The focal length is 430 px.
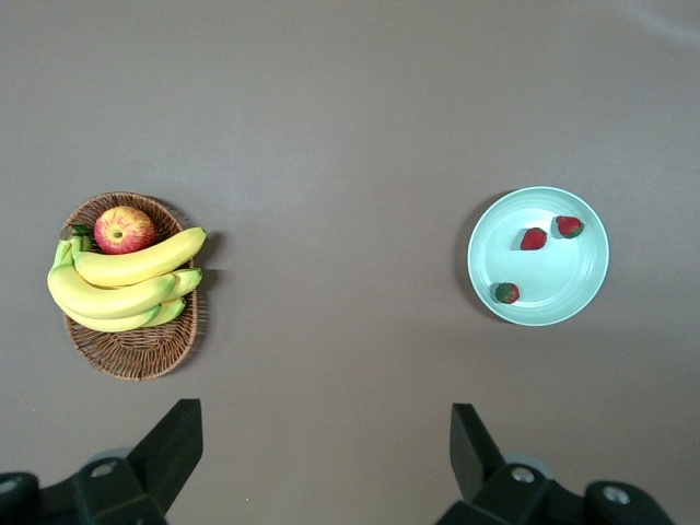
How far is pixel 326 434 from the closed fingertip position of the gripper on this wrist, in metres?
0.539

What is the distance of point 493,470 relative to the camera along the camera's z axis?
11.2 centimetres

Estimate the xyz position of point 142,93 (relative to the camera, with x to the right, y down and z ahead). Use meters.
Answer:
(-0.309, -0.255, 0.616)

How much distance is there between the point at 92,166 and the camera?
0.631m

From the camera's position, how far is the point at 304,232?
0.630 metres

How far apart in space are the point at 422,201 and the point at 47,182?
0.565m

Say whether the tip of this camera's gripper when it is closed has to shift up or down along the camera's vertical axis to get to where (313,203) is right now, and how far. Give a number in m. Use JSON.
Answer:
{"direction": "up", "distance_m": 0.155}

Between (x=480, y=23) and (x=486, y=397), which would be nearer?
(x=480, y=23)

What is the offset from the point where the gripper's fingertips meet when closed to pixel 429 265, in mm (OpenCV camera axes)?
(123, -65, 464)

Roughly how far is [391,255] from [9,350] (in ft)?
2.041

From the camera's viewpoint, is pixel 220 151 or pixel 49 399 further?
pixel 49 399

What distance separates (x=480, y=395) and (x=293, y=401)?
28.8 cm

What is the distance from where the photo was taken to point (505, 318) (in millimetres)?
606

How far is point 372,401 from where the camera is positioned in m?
0.655

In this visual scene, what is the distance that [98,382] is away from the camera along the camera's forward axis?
668mm

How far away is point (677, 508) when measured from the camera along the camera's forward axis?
652 mm

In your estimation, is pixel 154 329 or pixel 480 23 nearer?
pixel 480 23

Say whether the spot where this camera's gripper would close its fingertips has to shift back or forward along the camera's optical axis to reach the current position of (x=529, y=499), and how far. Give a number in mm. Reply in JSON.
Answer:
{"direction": "back", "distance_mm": 69}

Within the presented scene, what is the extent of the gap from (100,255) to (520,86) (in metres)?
0.626

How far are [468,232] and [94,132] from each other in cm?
57.3

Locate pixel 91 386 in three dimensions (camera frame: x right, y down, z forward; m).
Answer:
(-0.418, 0.190, 0.669)

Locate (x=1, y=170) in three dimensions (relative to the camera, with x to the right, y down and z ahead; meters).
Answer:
(-0.532, -0.147, 0.636)

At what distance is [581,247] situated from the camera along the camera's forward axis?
60.9cm

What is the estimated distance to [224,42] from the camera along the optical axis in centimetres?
60.4

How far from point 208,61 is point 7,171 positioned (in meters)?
0.350
